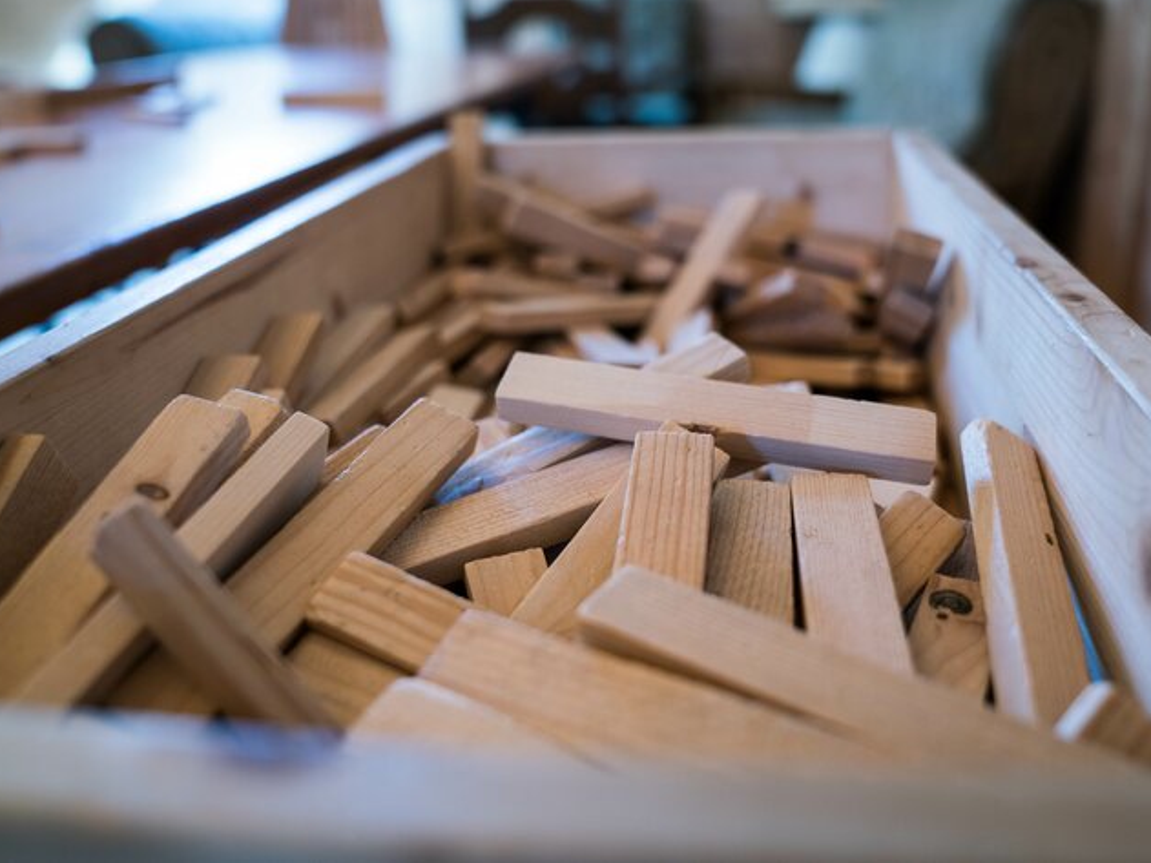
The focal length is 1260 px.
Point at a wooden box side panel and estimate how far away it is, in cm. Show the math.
Pixel: (725, 166)
Opposite edges: (491, 152), (896, 185)
Apparent span = √((896 - 491)² + (185 - 152)²) = 406 px
Real span ≈ 27.0 cm
Depth = focal length × real span / apparent span = 1260 × 27.0 / 406 = 83.8 cm
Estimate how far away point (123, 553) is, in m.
0.41
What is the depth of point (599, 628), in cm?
42.5
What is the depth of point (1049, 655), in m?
0.44
